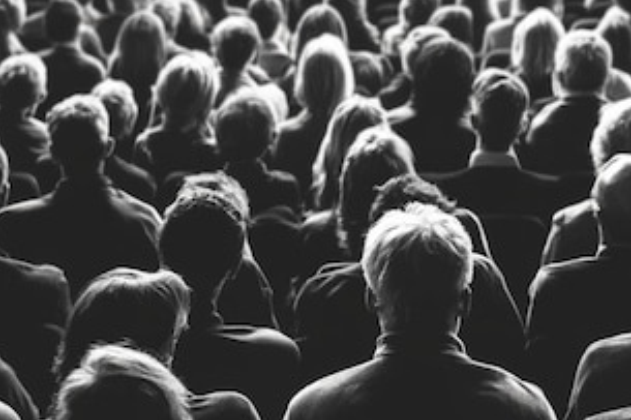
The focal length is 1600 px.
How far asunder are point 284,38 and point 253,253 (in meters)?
4.37

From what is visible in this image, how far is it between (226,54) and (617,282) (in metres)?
3.60

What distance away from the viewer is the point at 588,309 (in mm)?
5118

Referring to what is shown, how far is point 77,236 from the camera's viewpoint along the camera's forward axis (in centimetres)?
594

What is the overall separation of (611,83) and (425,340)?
16.8ft

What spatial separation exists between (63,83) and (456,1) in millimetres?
3443

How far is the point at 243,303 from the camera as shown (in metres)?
5.30

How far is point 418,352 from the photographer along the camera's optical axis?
3.67 metres

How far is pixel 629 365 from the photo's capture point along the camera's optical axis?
442cm

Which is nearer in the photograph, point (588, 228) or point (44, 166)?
point (588, 228)

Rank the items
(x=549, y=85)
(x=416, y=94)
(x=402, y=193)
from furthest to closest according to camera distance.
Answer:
1. (x=549, y=85)
2. (x=416, y=94)
3. (x=402, y=193)

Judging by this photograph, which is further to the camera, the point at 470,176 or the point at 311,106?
the point at 311,106

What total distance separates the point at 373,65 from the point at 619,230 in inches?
168

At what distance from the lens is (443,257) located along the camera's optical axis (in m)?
3.75

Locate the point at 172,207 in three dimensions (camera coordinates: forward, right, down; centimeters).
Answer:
(475, -42, -1)

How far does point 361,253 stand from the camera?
17.6ft

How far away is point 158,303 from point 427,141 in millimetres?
3286

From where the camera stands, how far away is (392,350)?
3.68m

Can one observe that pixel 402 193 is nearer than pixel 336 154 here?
Yes

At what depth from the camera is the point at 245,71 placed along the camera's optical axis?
8.51 m

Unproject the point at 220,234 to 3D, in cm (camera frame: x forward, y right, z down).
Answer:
(462, -27, 7)

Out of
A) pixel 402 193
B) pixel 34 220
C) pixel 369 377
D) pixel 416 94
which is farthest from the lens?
pixel 416 94

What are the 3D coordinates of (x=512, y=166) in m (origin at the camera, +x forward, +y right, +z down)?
(6.40, 0.79, -0.18)
